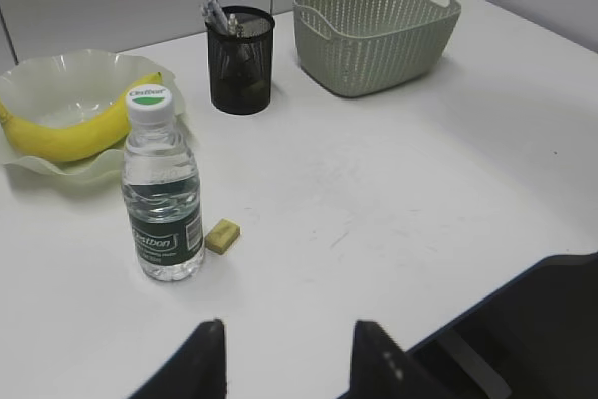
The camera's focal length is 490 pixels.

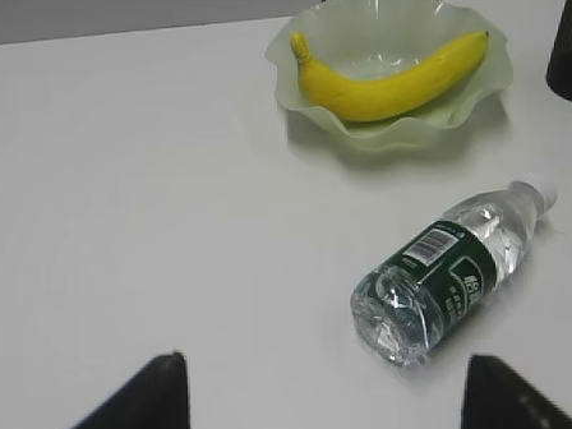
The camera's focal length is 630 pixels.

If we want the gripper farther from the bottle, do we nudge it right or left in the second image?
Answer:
left
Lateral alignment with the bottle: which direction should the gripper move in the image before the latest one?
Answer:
left
